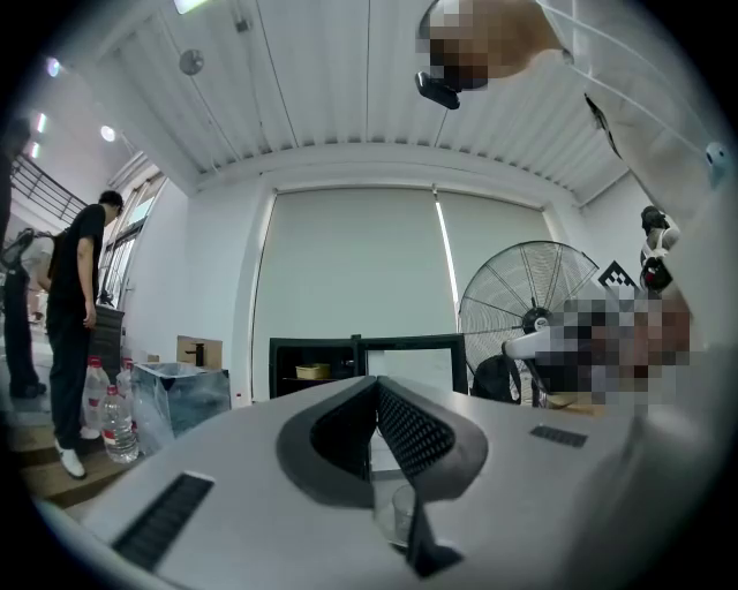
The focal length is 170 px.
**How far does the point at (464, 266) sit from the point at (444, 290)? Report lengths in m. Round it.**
0.3 meters

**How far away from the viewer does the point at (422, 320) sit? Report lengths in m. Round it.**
1.3 meters

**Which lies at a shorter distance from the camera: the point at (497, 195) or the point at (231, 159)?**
the point at (231, 159)

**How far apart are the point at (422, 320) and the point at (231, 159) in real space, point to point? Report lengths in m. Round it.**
2.6 meters

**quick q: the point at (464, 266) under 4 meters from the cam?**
yep

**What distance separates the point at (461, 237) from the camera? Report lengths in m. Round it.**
1.6 meters

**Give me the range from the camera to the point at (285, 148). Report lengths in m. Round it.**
1.4 meters

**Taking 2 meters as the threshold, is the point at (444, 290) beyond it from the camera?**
nope

